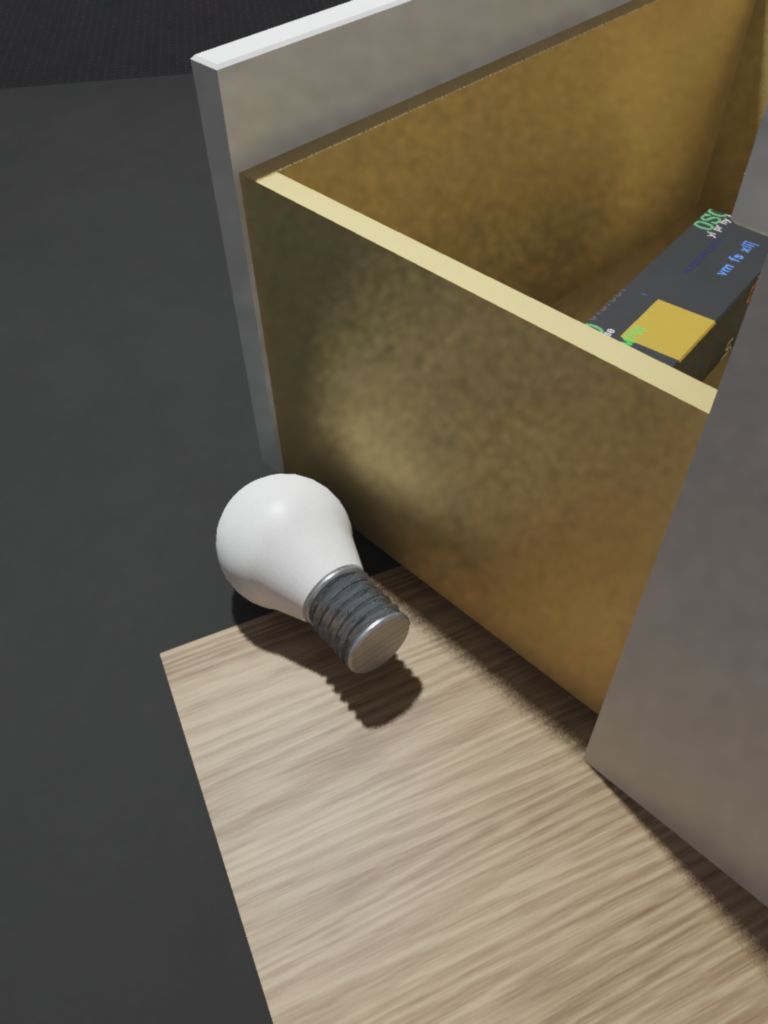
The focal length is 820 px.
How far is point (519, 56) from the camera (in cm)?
30.3
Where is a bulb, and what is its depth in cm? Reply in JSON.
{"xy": [308, 567], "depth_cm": 27.0}
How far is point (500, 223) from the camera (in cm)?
34.4
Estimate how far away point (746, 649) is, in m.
0.18
